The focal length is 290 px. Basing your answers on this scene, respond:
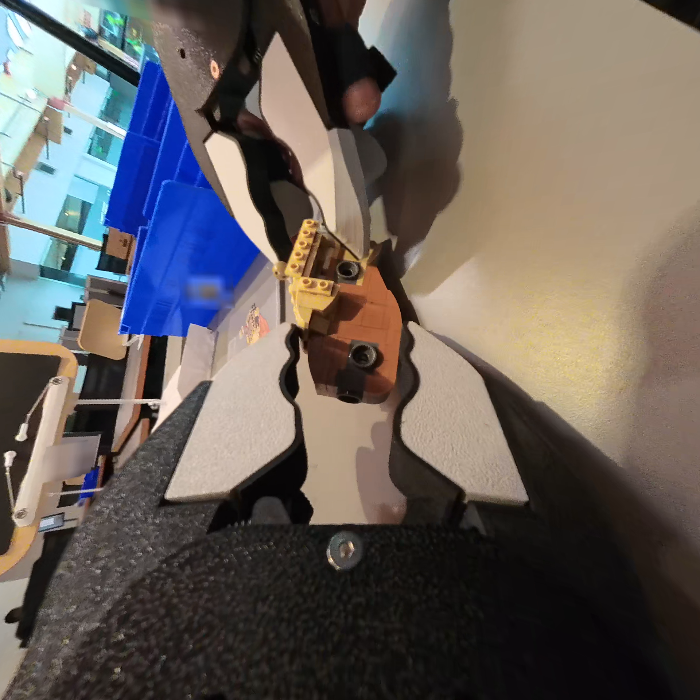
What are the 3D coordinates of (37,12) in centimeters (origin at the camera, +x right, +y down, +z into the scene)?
(-97.8, -105.5, 91.8)

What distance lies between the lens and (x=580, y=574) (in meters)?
0.05

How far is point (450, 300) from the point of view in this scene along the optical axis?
0.452ft

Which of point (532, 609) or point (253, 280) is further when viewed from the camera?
point (253, 280)

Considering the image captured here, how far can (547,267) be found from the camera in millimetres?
109

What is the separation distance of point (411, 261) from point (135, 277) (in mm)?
316

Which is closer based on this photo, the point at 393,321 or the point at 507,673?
the point at 507,673

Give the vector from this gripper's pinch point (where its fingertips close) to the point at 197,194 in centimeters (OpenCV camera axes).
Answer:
(-13.0, -12.2, 10.9)

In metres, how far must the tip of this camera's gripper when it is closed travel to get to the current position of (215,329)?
0.34

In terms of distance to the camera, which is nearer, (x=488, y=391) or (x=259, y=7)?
(x=488, y=391)

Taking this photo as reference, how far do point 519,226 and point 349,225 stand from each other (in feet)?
0.24

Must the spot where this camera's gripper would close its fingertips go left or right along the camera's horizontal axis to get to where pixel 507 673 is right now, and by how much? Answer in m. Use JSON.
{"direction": "right", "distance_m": 0.021}

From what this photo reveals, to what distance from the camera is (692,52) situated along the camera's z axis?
8.9 cm

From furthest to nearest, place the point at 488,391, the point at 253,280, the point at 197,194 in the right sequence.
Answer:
1. the point at 253,280
2. the point at 197,194
3. the point at 488,391

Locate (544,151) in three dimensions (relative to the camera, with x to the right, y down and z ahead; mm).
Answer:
(78, -79, 117)

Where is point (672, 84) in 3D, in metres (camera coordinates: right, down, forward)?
(0.100, -0.083, 0.092)

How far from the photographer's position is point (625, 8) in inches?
4.12

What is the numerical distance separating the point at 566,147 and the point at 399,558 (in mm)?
147

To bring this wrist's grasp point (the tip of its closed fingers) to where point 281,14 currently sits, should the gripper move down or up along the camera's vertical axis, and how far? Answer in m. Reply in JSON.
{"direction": "up", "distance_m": 0.117}

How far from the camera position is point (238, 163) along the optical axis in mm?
158

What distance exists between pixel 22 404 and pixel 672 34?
729 millimetres

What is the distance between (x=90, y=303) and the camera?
5.557ft

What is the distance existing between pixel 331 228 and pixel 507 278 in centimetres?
8.3

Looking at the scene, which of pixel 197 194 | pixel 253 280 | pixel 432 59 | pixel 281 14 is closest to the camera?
pixel 281 14

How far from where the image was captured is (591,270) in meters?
0.10

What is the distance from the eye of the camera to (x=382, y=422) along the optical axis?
6.12 inches
